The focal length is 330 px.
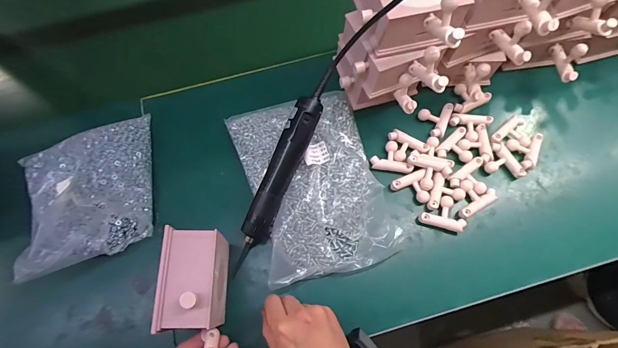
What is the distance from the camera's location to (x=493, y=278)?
0.442 m

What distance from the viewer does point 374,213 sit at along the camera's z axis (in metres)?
0.431

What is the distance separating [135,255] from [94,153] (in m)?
0.152

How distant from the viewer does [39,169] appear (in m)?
0.452

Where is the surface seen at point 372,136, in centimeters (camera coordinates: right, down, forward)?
(9.6, -5.6, 50.6)

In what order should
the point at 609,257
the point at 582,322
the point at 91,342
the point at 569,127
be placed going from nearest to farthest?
the point at 91,342 → the point at 609,257 → the point at 569,127 → the point at 582,322

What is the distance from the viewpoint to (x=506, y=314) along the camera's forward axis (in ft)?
3.566

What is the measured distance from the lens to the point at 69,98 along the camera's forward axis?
665 millimetres

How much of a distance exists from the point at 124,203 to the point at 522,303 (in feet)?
4.009

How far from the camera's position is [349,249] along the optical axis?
44.8 cm

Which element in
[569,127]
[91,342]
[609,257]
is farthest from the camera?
[569,127]

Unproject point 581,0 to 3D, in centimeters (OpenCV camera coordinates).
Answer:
(34.0, -21.6, 43.4)

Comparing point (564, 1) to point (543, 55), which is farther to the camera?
point (543, 55)

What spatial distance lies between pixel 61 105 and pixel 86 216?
1.246ft

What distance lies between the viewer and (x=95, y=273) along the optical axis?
0.419m

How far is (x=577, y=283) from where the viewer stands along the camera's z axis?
107.9 cm

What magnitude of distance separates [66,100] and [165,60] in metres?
0.324

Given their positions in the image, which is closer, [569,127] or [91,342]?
[91,342]

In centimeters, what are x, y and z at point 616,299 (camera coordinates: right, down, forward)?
(91.1, 37.4, 100.7)

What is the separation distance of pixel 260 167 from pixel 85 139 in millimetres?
248

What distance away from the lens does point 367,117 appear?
1.714 ft

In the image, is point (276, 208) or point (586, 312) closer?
point (276, 208)

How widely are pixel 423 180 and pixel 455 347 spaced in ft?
2.583
